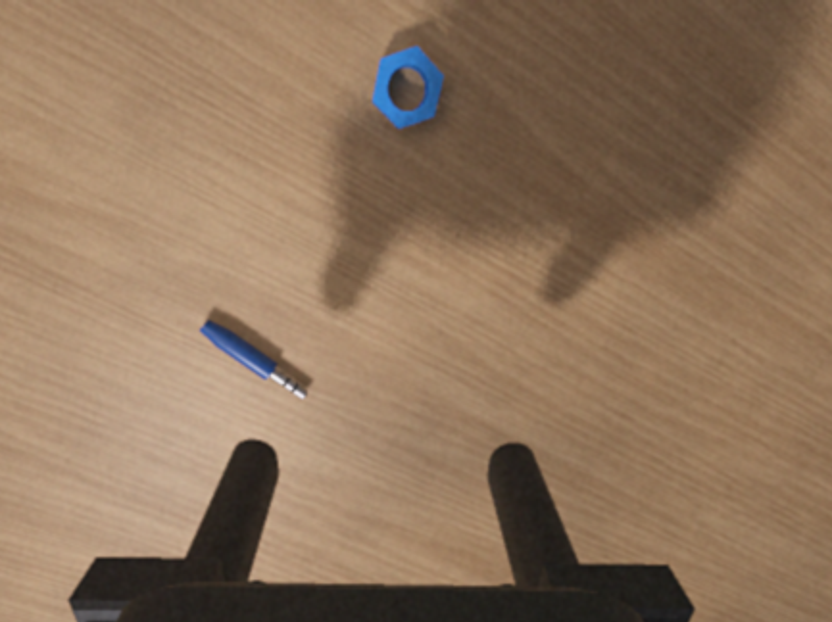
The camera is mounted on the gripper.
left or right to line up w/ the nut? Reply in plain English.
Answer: To bring the tool in line with the nut, nudge it right.
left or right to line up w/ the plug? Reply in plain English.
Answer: With respect to the fingers, the plug is located on the left.
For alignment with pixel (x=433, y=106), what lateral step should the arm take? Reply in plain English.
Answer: Laterally, pixel (x=433, y=106) lies away from the gripper tips by 1.2 centimeters right.
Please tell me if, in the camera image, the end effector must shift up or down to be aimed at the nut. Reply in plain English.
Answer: In the wrist camera frame, the gripper points at the nut by going up.
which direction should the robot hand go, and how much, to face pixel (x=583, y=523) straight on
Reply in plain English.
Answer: To center pixel (x=583, y=523) on the tool axis, the gripper moves 8.0 centimeters right and 6.8 centimeters down.
